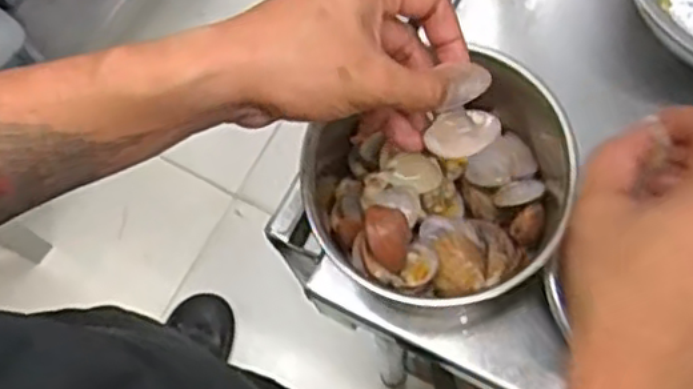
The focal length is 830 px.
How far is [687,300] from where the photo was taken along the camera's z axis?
321mm

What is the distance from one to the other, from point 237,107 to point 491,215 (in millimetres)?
213

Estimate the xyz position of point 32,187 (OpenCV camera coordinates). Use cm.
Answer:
(-14.4, -0.3, 38.2)

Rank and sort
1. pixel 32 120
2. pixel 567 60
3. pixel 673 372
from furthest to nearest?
1. pixel 567 60
2. pixel 32 120
3. pixel 673 372

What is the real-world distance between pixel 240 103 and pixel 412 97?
81mm

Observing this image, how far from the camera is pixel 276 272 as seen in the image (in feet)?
4.709

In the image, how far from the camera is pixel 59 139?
1.209 ft

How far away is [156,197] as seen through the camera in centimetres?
148.0

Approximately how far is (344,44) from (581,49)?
30.4 cm

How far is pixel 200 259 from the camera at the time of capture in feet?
4.718

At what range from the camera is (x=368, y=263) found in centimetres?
49.0

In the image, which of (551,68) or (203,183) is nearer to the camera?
(551,68)

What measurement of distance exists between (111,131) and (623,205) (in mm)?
226

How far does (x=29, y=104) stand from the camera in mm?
357

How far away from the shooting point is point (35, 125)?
1.184 feet

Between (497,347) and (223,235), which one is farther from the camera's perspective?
(223,235)

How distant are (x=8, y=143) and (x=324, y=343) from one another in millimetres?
1093

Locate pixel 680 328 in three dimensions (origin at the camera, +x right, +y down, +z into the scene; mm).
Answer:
(131, 52, 321)

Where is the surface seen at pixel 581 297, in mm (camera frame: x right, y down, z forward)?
(96, 42, 336)

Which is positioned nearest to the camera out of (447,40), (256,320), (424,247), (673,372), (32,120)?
(673,372)

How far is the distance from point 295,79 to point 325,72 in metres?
0.014

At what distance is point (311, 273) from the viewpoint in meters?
0.571

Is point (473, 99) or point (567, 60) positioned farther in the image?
point (567, 60)
